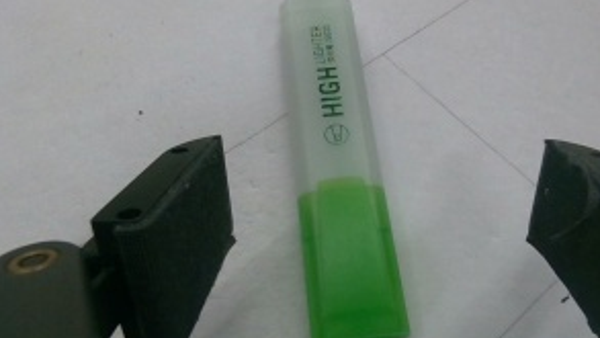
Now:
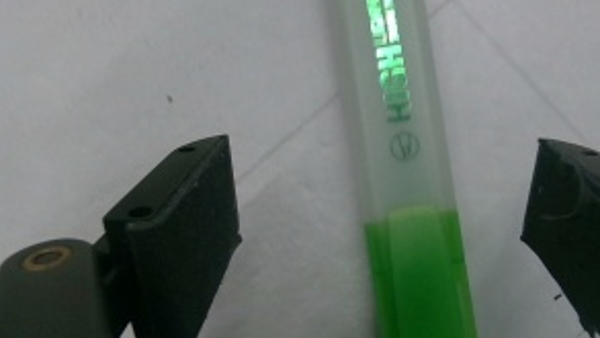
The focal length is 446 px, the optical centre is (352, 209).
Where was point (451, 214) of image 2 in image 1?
[377, 189]
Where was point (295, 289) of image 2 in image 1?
[227, 271]
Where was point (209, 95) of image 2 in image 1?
[176, 111]
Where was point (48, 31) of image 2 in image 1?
[52, 64]
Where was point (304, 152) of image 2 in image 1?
[251, 155]
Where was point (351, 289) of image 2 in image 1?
[283, 273]
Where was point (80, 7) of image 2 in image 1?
[85, 50]
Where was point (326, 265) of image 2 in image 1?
[261, 249]
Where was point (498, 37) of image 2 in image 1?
[420, 80]
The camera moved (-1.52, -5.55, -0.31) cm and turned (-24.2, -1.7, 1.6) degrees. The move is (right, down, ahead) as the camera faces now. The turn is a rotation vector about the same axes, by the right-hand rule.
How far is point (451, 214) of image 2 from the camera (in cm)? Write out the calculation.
Match in image 1: (377, 189)
Lens distortion: small
With the camera's turn undone = (377, 189) rotated by (24.2, 1.7, -1.6) degrees = (391, -17)
Parallax in y = -17 - 214 = -231 px
Pixels from centre = -17 - 209 = -226 px
Depth = (focal length × move down - pixels from centre × move ahead) / parallax = (446 × (-5.55) - (-226) × (-0.31)) / (-231) = (-2475.3 - 70.06) / (-231) = -2545.36 / (-231) = 11.0 cm
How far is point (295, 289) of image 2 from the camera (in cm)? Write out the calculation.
Match in image 1: (227, 271)
Lens distortion: small
With the camera's turn undone = (227, 271) rotated by (24.2, 1.7, -1.6) degrees = (237, 82)
Parallax in y = 82 - 289 = -207 px
Pixels from centre = 82 - 209 = -127 px
Depth = (focal length × move down - pixels from centre × move ahead) / parallax = (446 × (-5.55) - (-127) × (-0.31)) / (-207) = (-2475.3 - 39.37) / (-207) = -2514.67 / (-207) = 12.1 cm
